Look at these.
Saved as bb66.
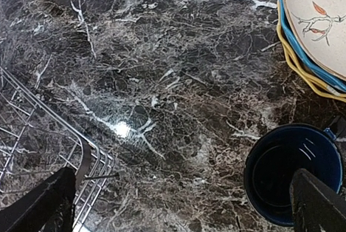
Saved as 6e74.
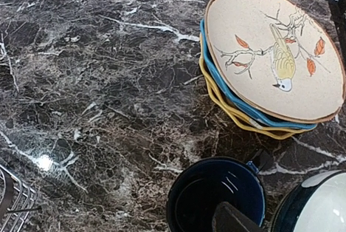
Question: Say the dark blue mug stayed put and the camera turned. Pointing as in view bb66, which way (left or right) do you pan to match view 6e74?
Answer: Right

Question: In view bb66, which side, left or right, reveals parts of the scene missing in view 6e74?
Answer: Left

